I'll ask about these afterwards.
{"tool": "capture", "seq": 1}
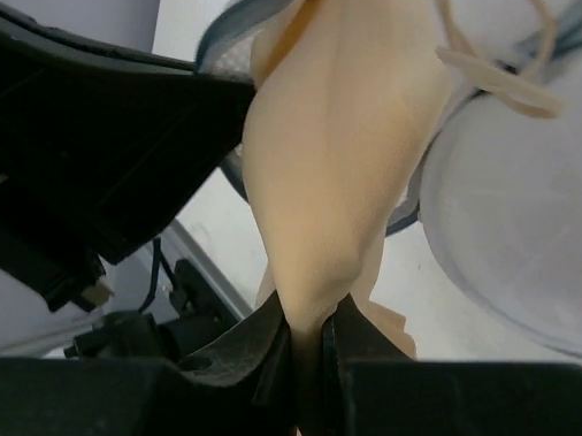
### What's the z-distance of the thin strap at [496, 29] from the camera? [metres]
0.244 m

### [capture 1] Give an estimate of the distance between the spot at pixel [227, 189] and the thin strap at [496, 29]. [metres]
0.295 m

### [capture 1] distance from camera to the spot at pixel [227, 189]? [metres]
0.465 m

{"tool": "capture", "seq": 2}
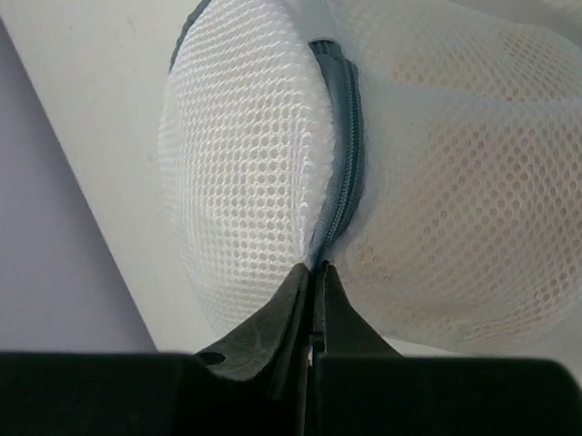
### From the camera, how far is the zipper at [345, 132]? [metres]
0.126 m

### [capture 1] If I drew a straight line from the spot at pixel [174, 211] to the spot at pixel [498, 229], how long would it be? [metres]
0.191 m

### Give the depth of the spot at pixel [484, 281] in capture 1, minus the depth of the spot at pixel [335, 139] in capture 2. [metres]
0.146 m

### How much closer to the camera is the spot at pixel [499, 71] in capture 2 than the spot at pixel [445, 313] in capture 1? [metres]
0.152 m

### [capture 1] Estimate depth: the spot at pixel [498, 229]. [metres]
0.260 m

